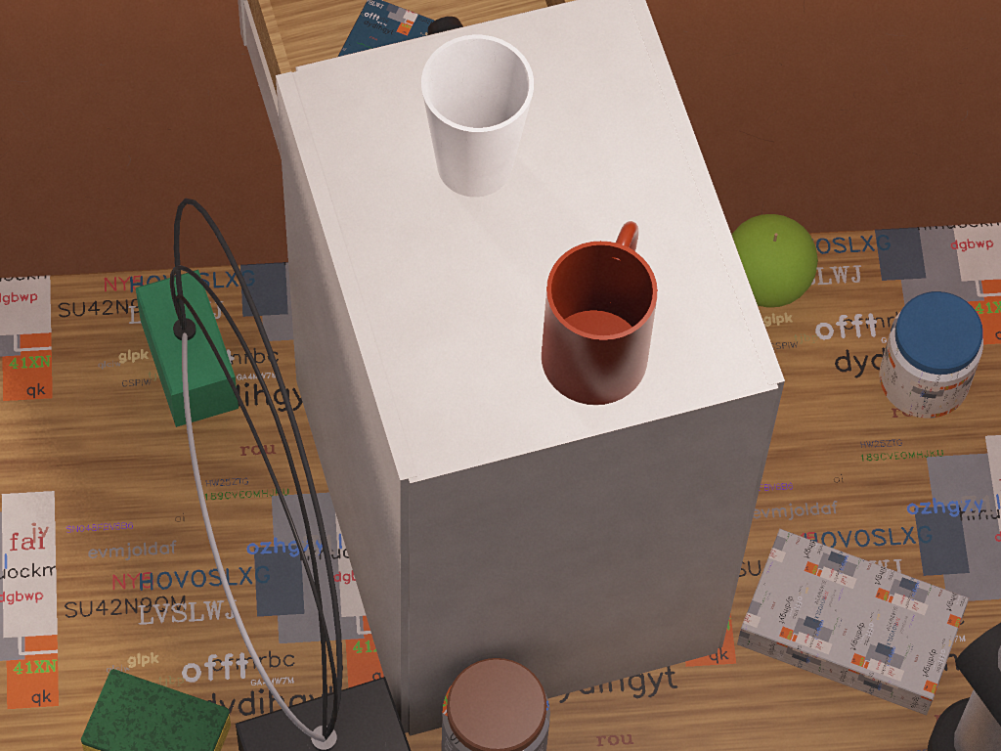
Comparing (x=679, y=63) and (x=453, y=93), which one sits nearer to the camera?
(x=453, y=93)

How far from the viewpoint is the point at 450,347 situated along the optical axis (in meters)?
2.243

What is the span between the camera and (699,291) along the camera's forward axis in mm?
2266

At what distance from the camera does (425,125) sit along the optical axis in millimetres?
2317

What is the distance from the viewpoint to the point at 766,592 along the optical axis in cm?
266.0

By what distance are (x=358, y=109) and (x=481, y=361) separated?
211mm

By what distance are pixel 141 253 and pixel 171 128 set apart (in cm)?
23.7

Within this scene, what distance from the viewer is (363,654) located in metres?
2.668

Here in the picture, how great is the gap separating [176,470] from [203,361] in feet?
0.317

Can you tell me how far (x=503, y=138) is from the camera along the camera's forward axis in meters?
2.212

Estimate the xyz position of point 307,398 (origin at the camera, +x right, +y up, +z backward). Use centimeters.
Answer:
(-15.6, -1.9, -271.2)

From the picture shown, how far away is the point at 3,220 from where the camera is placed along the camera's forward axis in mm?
3123

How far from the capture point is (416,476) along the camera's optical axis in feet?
7.222

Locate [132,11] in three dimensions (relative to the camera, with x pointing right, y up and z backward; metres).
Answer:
(-0.308, 0.305, -2.815)

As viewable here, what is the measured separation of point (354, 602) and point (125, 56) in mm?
534

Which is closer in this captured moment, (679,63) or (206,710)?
(206,710)

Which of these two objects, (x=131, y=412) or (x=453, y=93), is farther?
(x=131, y=412)
